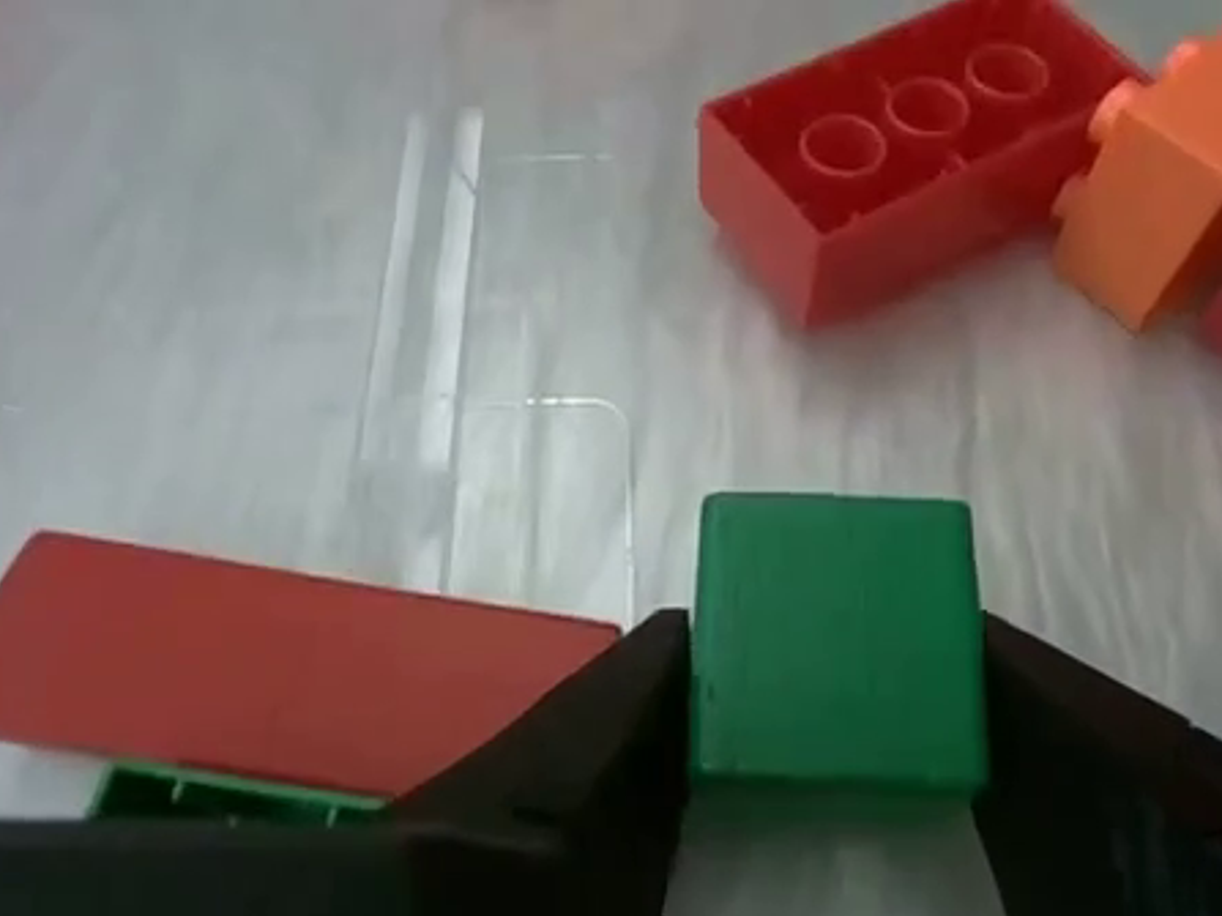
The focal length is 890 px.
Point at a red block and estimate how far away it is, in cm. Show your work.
Position in the image: (895, 157)
Endpoints: (724, 232), (1131, 63)
Size in the image = √((1131 − 724)² + (232 − 63)²) = 441 px
Actual size ≈ 6.7 cm
Distance from the camera = focal length × actual size ÷ size in the image = 890 × 6.7 ÷ 441 = 13.5 cm
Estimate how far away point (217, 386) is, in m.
0.136
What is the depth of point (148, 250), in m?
0.148
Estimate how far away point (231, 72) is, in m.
0.168
